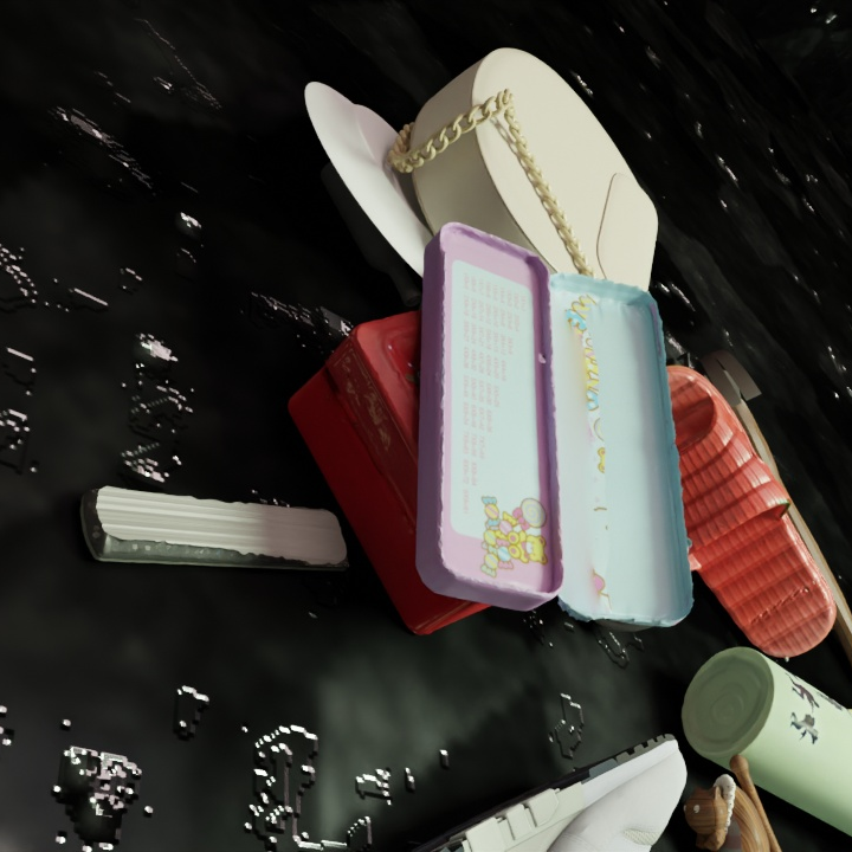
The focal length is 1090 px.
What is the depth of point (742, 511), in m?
0.782
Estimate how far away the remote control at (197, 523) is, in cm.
50.1
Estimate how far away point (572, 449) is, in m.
0.554
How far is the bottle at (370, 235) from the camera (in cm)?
73.7
